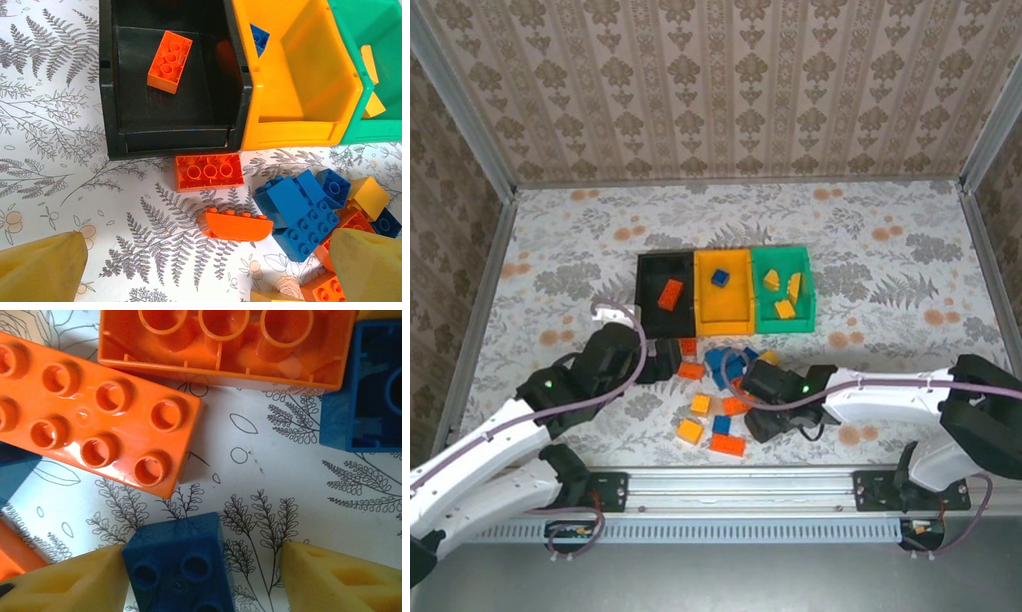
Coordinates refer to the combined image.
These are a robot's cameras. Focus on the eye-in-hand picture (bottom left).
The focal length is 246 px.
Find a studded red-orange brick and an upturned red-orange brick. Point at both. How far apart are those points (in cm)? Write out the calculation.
Studded red-orange brick: pixel (94, 417), depth ≈ 7.1 cm
Upturned red-orange brick: pixel (226, 341), depth ≈ 6.4 cm
Gap across the image ≈ 4.2 cm
Depth gap = 7.1 - 6.4 = 0.7 cm
Distance = sqrt(gap across the image^2 + depth gap^2) = sqrt(4.2^2 + 0.7^2) = 4.3 cm
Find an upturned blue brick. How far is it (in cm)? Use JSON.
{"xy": [367, 391], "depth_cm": 6.6}
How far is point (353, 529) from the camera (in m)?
0.089
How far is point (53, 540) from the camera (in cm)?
10.0
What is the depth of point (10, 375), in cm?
6.8
